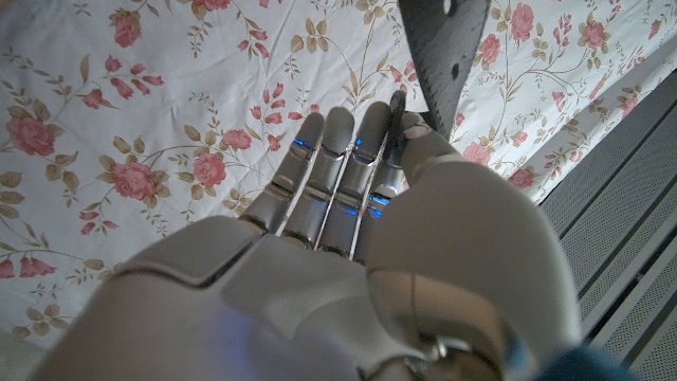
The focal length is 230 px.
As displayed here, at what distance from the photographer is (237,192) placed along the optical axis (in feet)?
1.355

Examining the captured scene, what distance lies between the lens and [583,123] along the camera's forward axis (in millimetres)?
615

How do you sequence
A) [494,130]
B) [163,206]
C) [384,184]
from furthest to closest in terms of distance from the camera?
[494,130] > [163,206] > [384,184]

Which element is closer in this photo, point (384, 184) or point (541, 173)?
point (384, 184)

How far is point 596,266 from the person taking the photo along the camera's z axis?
107.0 cm

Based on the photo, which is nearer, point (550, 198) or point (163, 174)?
point (163, 174)

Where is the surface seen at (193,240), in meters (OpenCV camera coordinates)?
(-0.042, 0.011, 0.066)

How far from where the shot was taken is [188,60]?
352 millimetres

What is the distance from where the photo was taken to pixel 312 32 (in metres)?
0.391

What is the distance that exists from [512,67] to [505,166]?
0.202m

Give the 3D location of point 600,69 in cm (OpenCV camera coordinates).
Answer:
(63.1, -29.3, 57.6)

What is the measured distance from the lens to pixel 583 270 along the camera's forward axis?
1090 mm

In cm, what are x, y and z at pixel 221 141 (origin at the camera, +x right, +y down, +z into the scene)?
(-20.1, -8.7, 38.8)

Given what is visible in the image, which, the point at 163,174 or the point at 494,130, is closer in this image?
the point at 163,174

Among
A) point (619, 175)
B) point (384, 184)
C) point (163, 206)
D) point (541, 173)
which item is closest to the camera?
point (384, 184)

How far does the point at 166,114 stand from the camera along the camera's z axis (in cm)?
35.9

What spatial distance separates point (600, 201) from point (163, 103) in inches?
73.23

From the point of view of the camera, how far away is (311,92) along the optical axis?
0.411 metres

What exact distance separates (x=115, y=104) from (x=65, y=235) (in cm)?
20.1

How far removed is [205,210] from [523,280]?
450 mm

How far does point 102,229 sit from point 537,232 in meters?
0.527

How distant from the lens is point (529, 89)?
1.748 feet

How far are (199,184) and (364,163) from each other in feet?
1.204
